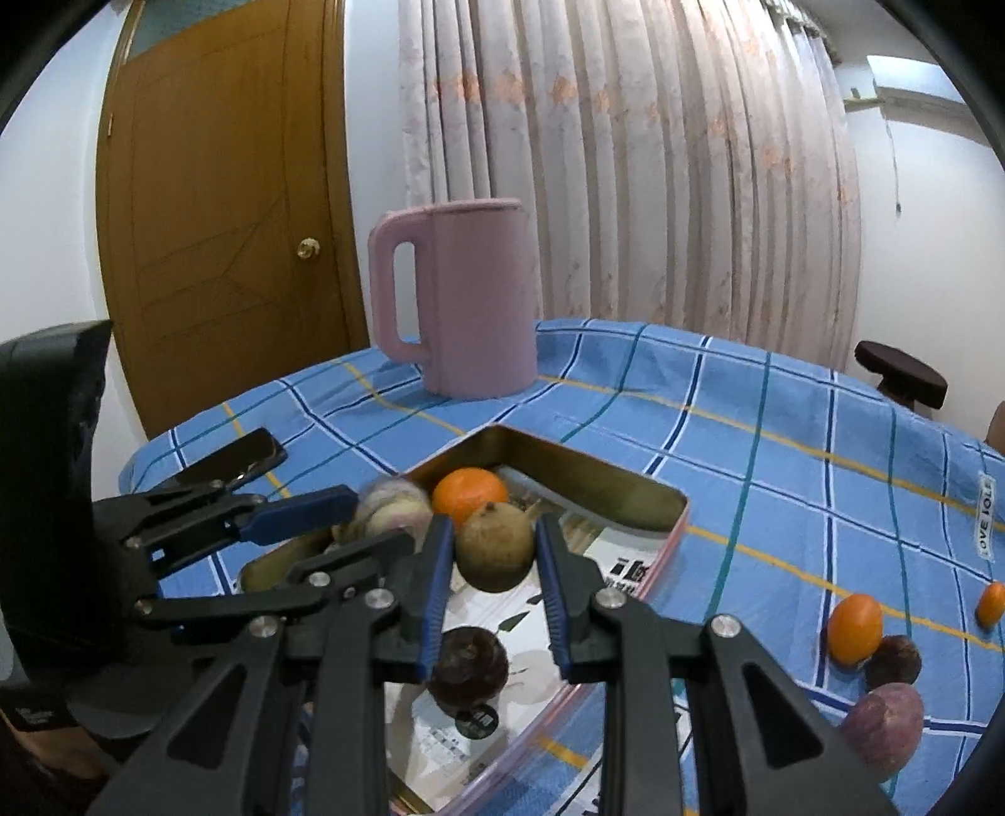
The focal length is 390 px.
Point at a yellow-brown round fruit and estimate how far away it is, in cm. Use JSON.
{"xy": [494, 550], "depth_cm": 10.8}
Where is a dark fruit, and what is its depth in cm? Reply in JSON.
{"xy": [472, 670], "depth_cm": 12.8}
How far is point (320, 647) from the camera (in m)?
0.066
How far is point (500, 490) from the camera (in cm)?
22.9
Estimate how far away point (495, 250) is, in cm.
35.5
